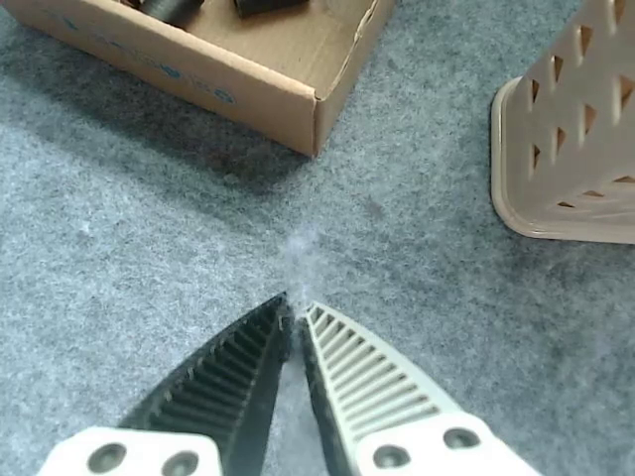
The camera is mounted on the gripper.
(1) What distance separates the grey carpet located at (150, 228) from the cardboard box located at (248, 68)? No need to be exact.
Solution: Roughly 0.08 metres.
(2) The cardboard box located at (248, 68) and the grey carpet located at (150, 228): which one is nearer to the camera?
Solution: The cardboard box.
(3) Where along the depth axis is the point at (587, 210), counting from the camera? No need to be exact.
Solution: Roughly 0.16 metres.
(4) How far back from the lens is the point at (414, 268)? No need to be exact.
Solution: Roughly 0.19 metres.
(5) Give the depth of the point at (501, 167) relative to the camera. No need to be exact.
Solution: Roughly 0.19 metres.
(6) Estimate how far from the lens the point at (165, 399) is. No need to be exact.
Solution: Roughly 0.09 metres.
